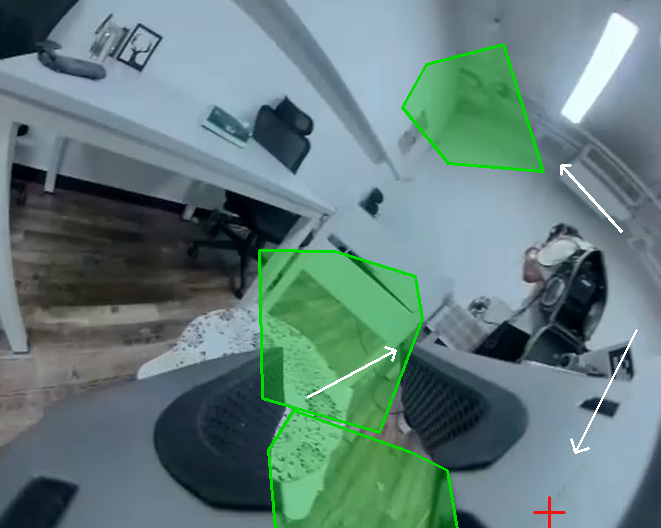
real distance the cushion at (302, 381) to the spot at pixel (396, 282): 13.1 in
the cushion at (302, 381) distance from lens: 19.3 in
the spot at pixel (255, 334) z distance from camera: 20.4 in
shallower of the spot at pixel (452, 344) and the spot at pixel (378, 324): the spot at pixel (378, 324)
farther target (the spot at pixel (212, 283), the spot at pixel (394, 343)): the spot at pixel (212, 283)
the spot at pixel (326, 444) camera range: 15.1 in
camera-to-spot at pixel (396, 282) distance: 21.6 in
